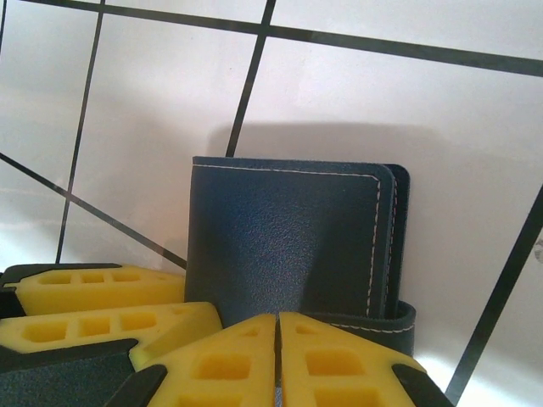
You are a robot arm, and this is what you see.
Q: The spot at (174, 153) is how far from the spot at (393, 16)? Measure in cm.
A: 9.8 cm
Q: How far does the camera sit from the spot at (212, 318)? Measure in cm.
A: 11.6 cm
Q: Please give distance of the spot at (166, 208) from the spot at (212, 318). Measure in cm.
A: 5.8 cm
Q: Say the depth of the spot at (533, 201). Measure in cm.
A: 8.7 cm
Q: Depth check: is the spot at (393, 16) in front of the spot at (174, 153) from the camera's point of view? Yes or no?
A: yes
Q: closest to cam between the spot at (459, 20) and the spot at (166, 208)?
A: the spot at (459, 20)
